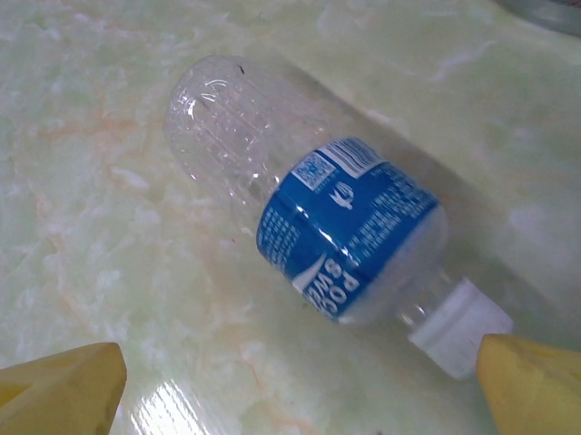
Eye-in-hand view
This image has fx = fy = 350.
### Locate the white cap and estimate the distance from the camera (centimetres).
(458, 329), 11.5 centimeters

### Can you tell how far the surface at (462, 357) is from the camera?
11.5 centimeters from the camera.

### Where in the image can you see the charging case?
I'd need a view that shows the charging case, and this one doesn't.

